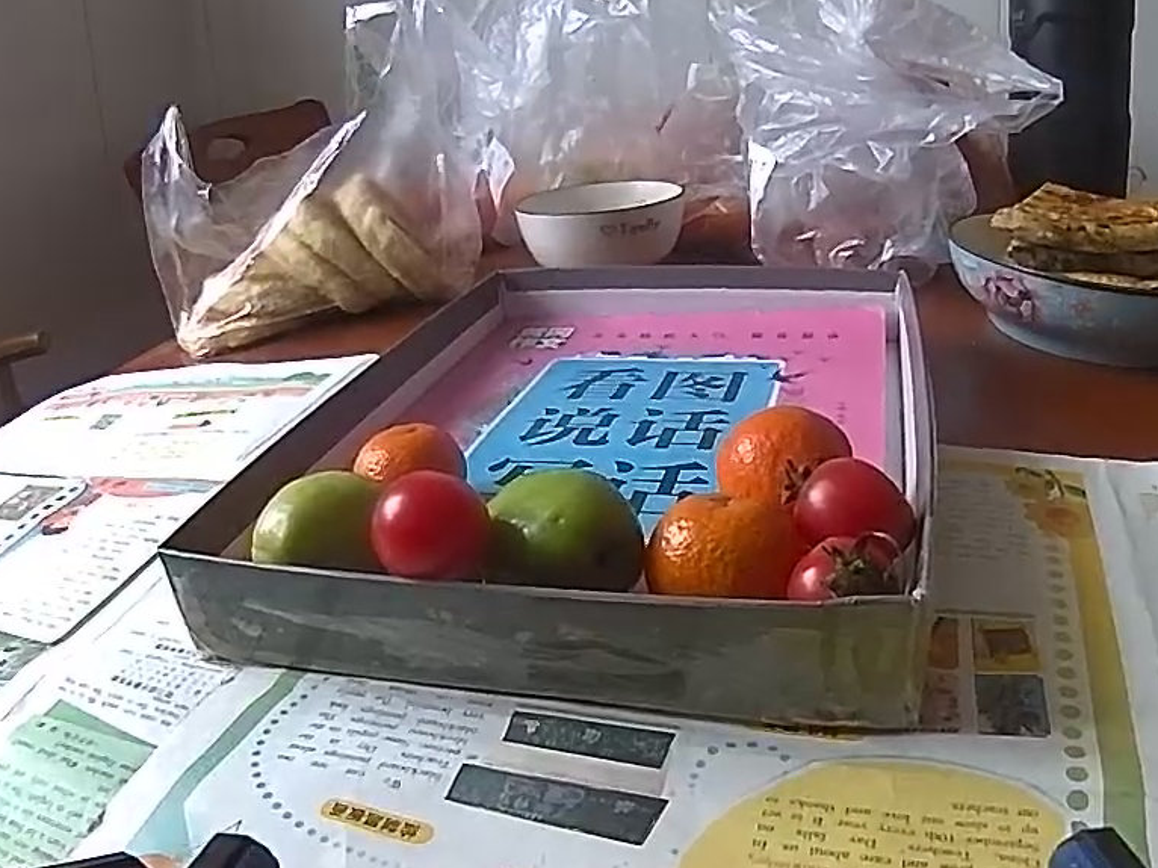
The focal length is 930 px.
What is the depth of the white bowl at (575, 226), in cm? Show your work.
Real span ≈ 10.4 cm
Edges: (519, 227), (681, 220)
Span in the image = √((681 - 519)² + (227 - 220)²) = 162 px
Depth = focal length · real span / span in the image = 930 · 10.4 / 162 = 59.7 cm
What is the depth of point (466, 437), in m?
0.380
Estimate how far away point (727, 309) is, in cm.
48.5
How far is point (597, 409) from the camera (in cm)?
39.5
